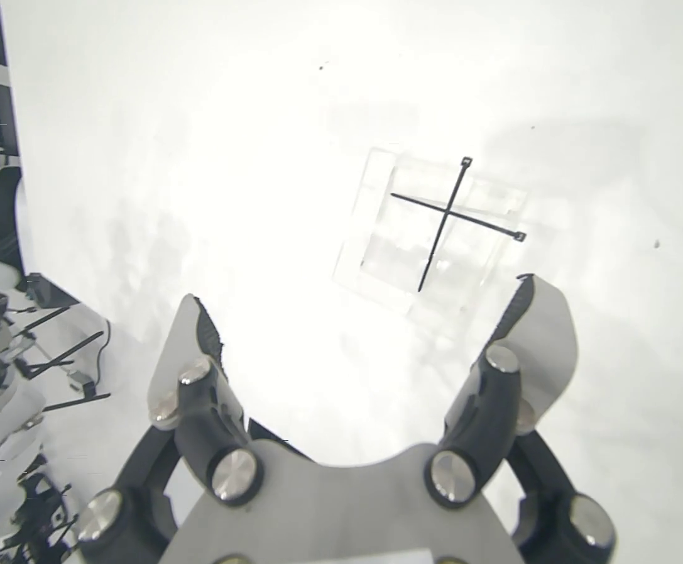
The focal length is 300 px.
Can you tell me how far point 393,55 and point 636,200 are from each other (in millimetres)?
170

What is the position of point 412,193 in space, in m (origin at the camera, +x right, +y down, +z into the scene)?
(0.053, -0.064, 0.201)

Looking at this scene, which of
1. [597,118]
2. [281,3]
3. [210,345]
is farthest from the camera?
[281,3]

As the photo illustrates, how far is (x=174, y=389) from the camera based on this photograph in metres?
0.081

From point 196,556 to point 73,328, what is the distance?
10.175 ft

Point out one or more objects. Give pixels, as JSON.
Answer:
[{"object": "small clear plastic tray", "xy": [381, 175]}]

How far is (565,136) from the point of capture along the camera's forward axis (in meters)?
0.155

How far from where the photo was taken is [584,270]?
16.3 centimetres

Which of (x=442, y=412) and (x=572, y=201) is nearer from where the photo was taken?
(x=572, y=201)

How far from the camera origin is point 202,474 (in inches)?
2.44

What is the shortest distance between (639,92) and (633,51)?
20mm

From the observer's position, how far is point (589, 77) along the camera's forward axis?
0.145m

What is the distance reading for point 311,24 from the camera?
0.210 meters

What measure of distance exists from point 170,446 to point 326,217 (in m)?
0.191

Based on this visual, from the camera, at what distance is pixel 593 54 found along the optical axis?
142 millimetres

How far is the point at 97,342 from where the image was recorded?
218.9 cm

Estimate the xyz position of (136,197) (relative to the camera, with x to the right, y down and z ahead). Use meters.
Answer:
(-0.252, -0.106, 0.360)

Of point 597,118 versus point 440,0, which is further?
point 440,0
